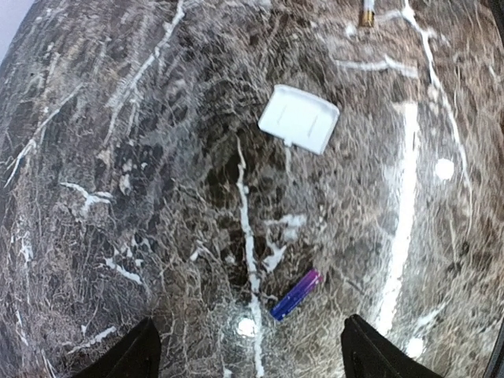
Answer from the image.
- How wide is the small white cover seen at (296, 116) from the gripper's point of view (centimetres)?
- Best guess: 5.0 cm.
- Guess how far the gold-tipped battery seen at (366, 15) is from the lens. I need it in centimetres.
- It's about 17.8 cm away.
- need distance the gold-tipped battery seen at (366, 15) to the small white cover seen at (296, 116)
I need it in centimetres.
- It comes to 11.5 cm.
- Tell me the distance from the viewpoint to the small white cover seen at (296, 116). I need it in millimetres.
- 183 mm or so.
